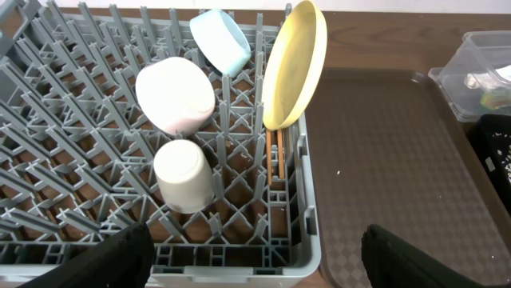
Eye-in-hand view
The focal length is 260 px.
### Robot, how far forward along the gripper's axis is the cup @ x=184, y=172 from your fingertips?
Estimated 176 mm.

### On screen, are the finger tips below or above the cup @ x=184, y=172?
In the photo, the finger tips are below the cup @ x=184, y=172.

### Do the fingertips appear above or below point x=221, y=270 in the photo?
The fingertips appear above point x=221, y=270 in the photo.

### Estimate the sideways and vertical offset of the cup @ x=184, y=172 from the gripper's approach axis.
The gripper should go 82 mm left and 84 mm down.

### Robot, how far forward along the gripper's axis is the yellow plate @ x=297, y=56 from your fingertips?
Estimated 350 mm.

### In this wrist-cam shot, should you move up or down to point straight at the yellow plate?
Up, in the image.

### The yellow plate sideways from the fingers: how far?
My estimate is 61 mm right.

